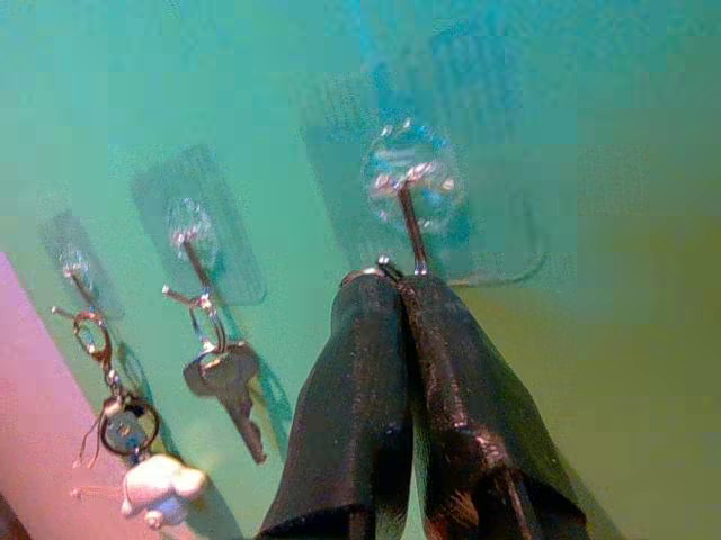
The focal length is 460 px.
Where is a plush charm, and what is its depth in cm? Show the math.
Location: (159, 486)
Opposite edges: (125, 475), (186, 505)
Size in pixels = √((186 - 125)² + (505 - 475)²) = 68 px
Actual size ≈ 3.5 cm
Depth = focal length × actual size / size in pixels = 460 × 3.5 / 68 = 23.7 cm
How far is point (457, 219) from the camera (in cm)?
10.8
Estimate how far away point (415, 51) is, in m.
0.098
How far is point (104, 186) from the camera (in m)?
0.183
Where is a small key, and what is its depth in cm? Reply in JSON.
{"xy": [221, 376], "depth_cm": 17.0}
